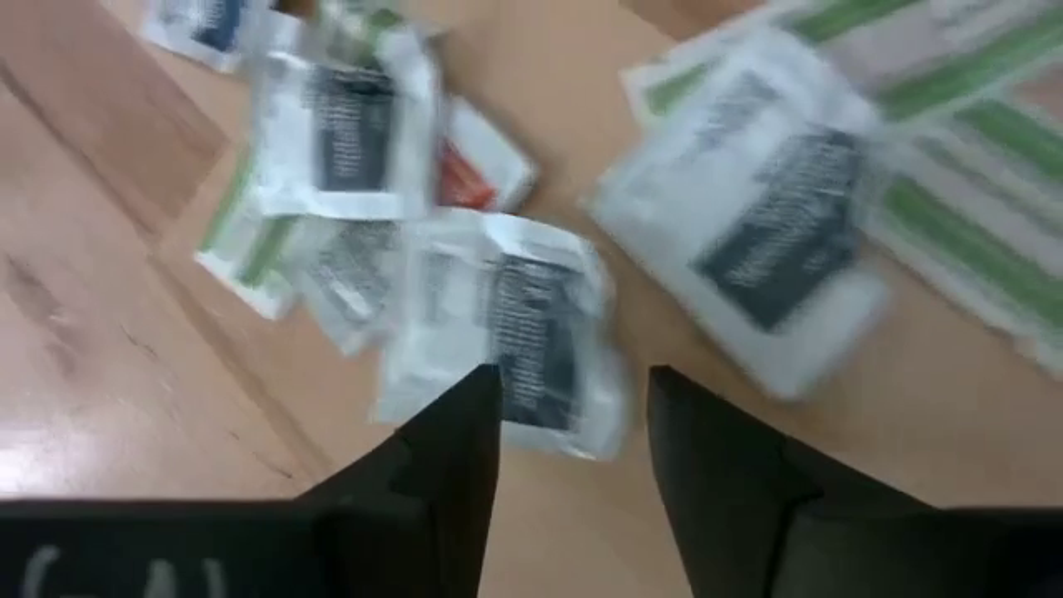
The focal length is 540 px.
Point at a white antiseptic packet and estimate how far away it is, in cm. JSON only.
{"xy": [507, 288], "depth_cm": 10.6}
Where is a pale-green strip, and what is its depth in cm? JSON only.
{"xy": [942, 230], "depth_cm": 8.6}
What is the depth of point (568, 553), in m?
0.104
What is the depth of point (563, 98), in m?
0.109
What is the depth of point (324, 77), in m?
0.120
